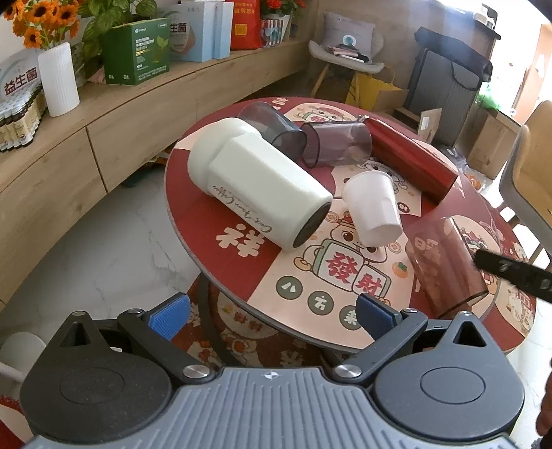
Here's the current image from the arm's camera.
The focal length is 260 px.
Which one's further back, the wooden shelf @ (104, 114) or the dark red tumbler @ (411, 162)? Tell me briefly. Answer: It's the wooden shelf.
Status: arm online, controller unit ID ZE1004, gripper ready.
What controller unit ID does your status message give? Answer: The controller unit ID is ZE1004.
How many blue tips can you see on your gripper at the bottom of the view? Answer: There are two blue tips on my gripper.
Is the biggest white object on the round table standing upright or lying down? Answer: Lying on its side
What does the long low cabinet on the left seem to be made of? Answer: Light brown wood
